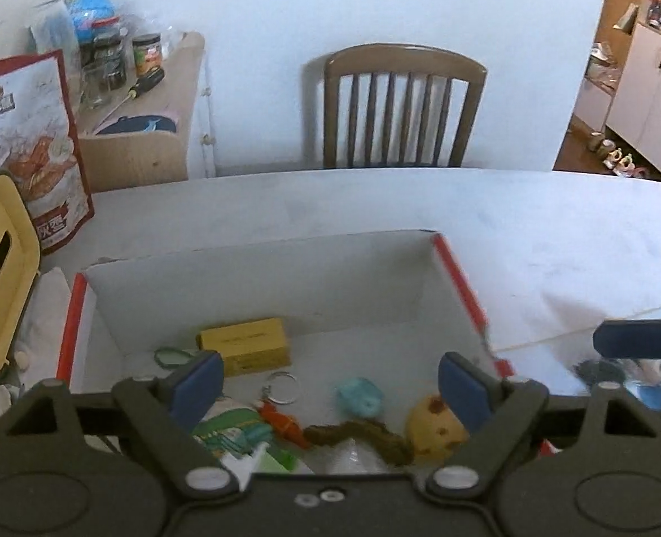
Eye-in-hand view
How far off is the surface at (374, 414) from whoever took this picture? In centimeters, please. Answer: 30.3 cm.
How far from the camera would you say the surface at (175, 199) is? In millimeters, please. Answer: 502 mm.
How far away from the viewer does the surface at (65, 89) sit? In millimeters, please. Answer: 347 mm.
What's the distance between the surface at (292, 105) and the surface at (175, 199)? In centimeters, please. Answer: 72.7 cm.
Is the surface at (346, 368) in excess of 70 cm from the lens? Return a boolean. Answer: False
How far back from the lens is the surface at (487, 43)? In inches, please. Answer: 42.4 in.
